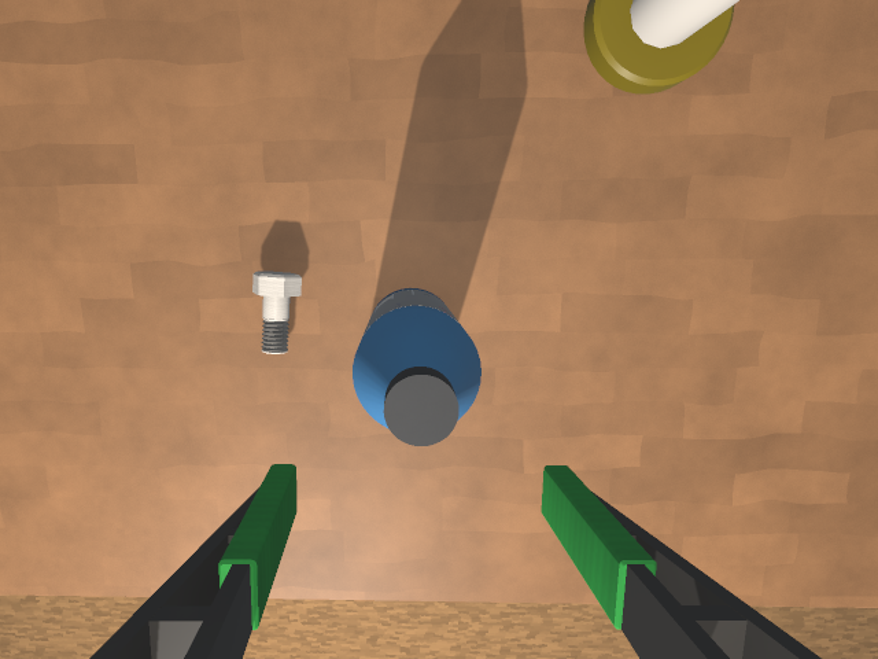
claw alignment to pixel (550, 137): right by 0.113 metres; up by 0.143 metres
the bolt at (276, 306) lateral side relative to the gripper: left
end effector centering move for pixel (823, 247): right by 0.316 metres; up by 0.065 metres
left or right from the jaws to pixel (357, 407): left
